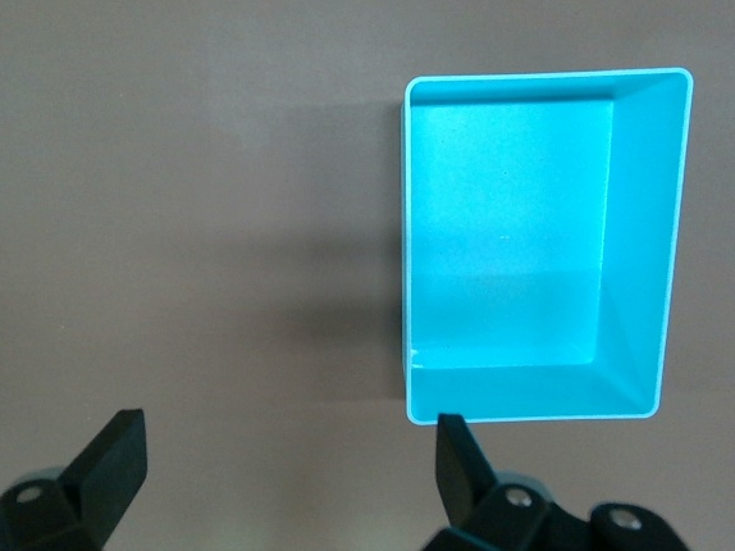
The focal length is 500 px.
Check whether the box at (543, 180) sits less than 90 cm away from the jaw tips. Reply YES or NO.

YES

